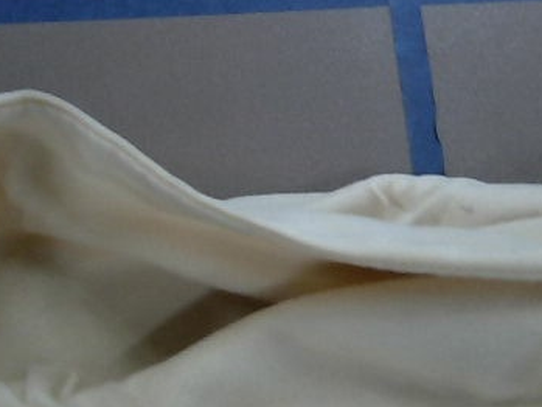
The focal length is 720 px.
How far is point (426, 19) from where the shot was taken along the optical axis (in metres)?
0.221

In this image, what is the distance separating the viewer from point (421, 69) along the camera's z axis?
0.711 ft

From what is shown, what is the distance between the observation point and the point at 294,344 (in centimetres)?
18.1

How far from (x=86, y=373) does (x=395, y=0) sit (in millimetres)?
143

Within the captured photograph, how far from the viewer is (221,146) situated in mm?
208

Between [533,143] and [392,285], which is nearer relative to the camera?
[392,285]

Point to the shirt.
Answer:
(247, 378)

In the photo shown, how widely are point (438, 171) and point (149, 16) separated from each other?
0.099 m

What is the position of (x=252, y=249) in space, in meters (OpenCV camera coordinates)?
(-0.005, 0.012, 0.193)

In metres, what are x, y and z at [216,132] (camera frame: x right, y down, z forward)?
(-0.016, -0.021, 0.209)

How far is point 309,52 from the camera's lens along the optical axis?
0.217 meters

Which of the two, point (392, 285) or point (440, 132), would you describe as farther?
point (440, 132)

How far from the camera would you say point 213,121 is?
0.210 meters

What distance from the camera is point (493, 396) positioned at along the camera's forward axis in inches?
7.29

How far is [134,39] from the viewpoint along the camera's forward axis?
0.710 feet

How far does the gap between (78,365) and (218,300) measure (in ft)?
0.133

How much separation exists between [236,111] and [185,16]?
35 mm

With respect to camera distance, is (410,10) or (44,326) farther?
(410,10)
